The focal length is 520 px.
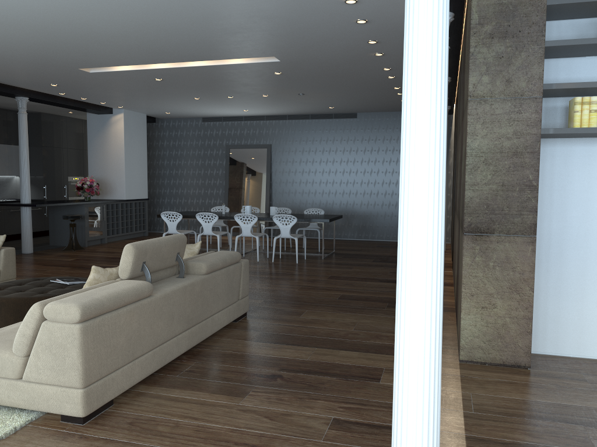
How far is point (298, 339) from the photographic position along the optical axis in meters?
4.57

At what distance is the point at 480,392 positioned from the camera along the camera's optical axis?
135 inches

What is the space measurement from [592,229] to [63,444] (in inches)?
155

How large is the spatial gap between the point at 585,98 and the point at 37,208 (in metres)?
12.0

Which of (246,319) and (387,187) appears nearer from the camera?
(246,319)

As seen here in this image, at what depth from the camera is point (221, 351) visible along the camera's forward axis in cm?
421

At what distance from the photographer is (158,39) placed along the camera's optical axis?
5.90 m

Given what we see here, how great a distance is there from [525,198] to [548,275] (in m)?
0.78

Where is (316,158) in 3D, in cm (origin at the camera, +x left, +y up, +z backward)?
(-44, 157, -1245)

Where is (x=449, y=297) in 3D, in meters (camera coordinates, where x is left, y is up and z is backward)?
(-1.83, -0.89, -6.27)

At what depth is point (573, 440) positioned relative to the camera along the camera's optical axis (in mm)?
2802

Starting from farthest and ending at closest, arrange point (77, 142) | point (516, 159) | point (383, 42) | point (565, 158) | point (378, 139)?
point (77, 142), point (378, 139), point (383, 42), point (565, 158), point (516, 159)

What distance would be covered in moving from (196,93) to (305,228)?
330 centimetres

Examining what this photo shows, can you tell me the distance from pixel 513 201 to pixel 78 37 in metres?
4.95

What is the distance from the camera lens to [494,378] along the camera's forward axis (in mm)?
3686

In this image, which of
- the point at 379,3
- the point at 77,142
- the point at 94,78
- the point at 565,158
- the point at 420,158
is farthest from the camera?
the point at 77,142

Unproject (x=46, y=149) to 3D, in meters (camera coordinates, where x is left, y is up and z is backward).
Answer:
(6.11, 1.79, -12.54)

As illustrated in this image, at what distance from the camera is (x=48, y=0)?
4.65 m

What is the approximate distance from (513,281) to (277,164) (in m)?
9.33

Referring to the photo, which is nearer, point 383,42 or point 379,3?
point 379,3

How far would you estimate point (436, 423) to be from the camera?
197 centimetres

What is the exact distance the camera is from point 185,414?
3.08 metres

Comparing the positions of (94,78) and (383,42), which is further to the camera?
(94,78)
